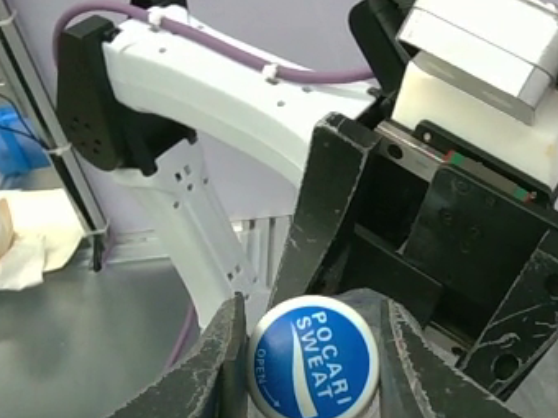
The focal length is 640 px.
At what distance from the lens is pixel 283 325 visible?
0.130m

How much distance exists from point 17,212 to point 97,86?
0.654m

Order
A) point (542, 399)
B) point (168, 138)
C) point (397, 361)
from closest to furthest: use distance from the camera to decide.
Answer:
point (397, 361) < point (168, 138) < point (542, 399)

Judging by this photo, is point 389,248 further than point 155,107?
No

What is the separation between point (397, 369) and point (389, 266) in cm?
13.9

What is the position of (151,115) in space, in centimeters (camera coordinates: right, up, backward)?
(-9.2, 6.8, -48.0)

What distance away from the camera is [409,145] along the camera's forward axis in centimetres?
21.6

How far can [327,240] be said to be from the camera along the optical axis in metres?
0.221

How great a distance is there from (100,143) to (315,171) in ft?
0.972

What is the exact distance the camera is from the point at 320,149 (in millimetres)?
214

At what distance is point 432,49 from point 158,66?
268mm

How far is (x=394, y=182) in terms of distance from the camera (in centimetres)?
23.3

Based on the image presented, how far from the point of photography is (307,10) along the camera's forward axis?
754mm

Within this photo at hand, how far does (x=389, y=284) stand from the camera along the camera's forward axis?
0.245 meters

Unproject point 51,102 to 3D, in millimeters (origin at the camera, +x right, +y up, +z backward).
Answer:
(-285, 134, -832)

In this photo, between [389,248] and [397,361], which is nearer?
[397,361]

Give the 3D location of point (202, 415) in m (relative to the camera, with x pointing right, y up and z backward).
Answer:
(-0.010, -0.027, -0.084)

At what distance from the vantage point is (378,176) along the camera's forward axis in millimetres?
233

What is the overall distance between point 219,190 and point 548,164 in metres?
0.754

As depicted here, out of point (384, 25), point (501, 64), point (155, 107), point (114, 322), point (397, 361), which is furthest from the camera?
point (114, 322)

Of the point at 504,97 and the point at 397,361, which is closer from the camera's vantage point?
the point at 397,361

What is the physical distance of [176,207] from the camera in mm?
522

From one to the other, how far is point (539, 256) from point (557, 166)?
3.3 cm
